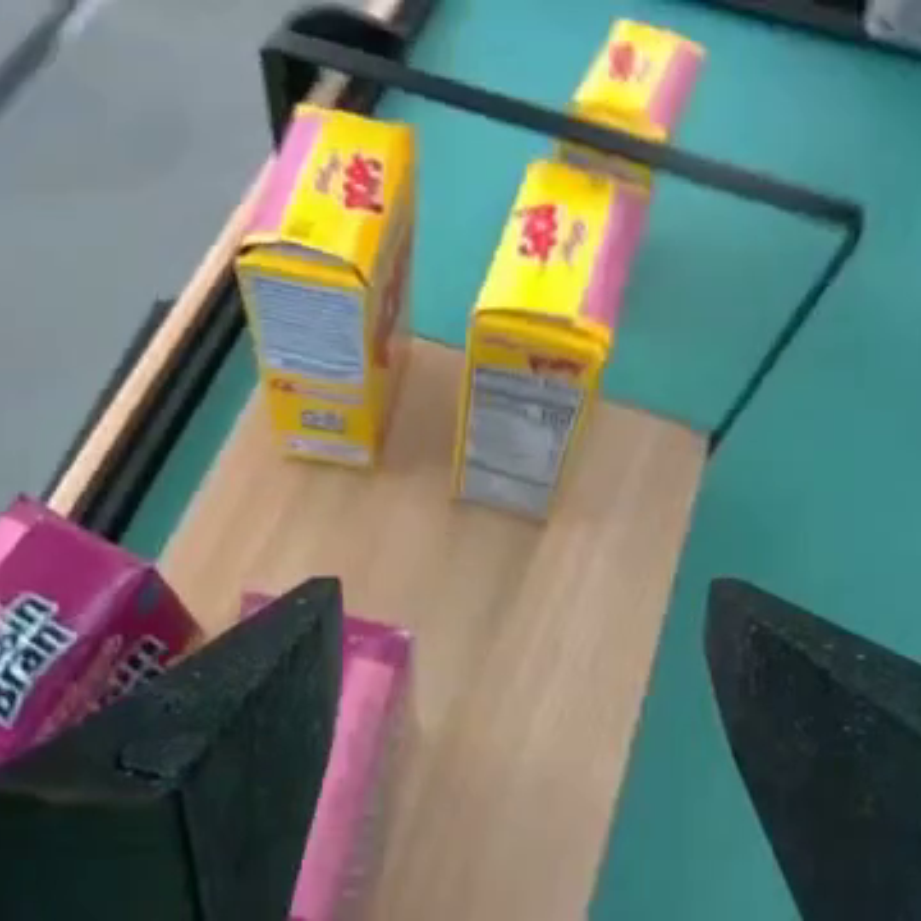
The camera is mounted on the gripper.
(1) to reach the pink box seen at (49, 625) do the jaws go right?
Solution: no
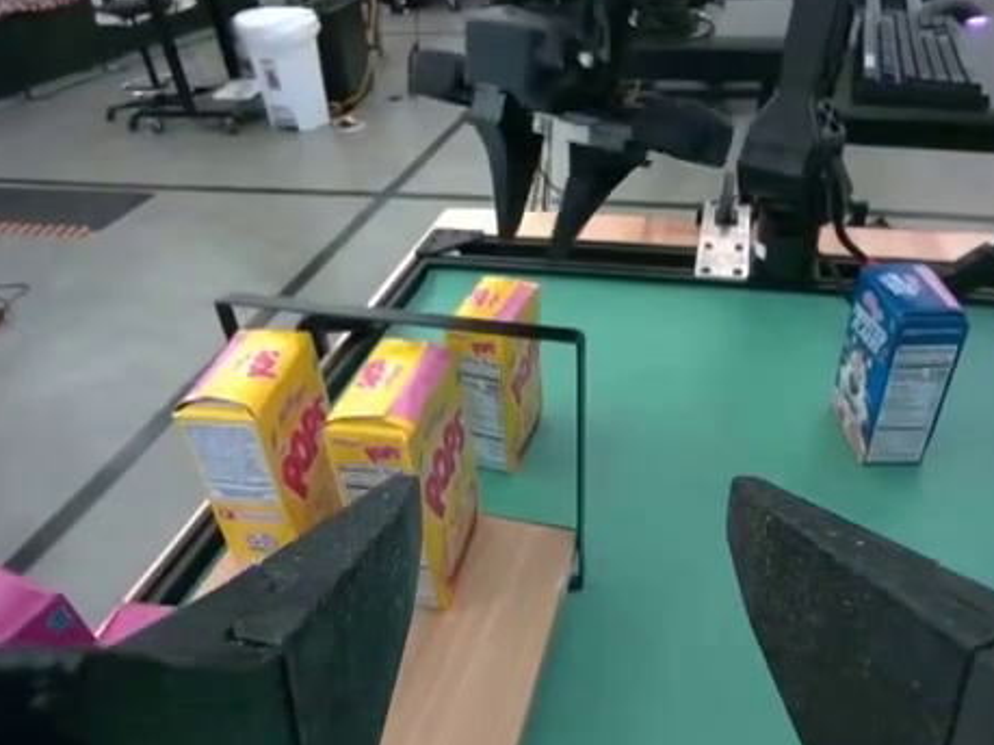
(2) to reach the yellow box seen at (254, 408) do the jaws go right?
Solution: no
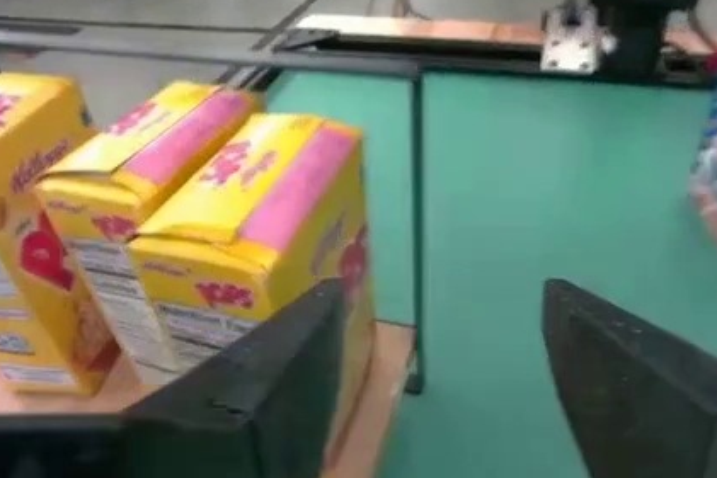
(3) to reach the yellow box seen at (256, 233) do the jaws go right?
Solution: no
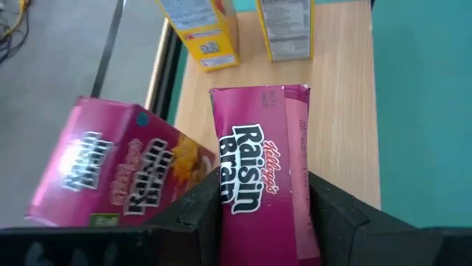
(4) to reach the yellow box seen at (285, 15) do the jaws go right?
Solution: yes
